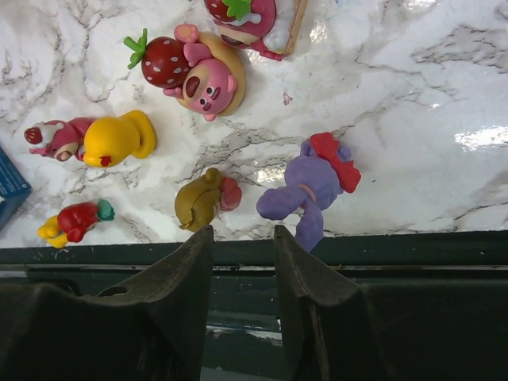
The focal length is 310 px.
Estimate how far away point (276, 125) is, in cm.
22.6
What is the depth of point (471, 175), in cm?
19.0
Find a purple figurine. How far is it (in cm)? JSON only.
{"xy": [318, 175], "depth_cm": 18.0}
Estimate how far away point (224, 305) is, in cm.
31.6
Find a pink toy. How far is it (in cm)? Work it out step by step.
Location: (57, 139)
Opposite edges: (59, 121), (59, 160)
Apparent span = 160 − 121 = 39 px
Physical span ≈ 3.3 cm
Distance = focal length × physical span / apparent span = 310 × 3.3 / 39 = 26.2 cm
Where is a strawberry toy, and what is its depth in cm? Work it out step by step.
Location: (164, 63)
Opposite edges: (134, 51), (188, 70)
Apparent span = √((188 − 134)² + (70 − 51)²) = 57 px
Physical span ≈ 3.3 cm
Distance = focal length × physical span / apparent span = 310 × 3.3 / 57 = 17.9 cm
